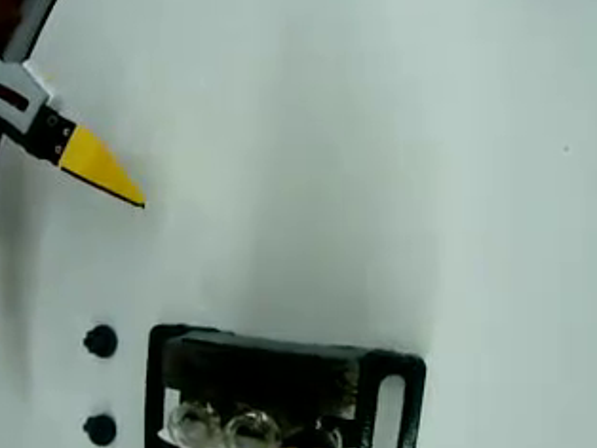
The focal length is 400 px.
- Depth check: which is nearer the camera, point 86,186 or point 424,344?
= point 424,344
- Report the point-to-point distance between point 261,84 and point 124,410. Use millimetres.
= 198
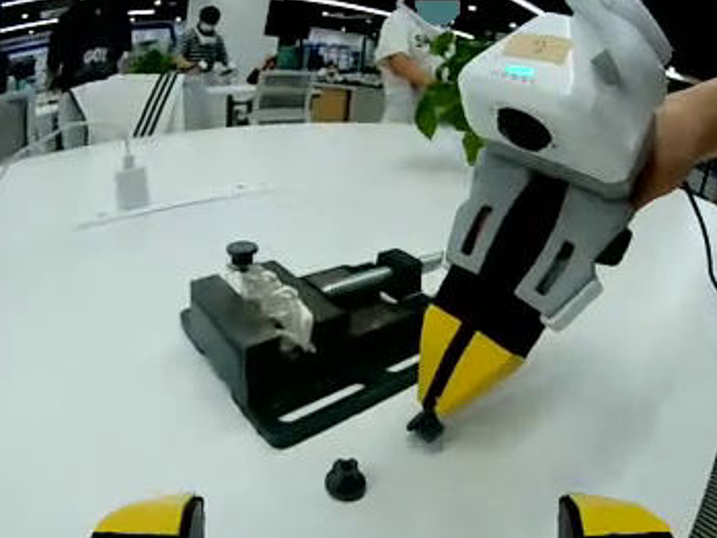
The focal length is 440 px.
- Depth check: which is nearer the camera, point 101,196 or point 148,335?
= point 148,335
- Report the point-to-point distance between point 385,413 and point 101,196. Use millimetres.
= 524
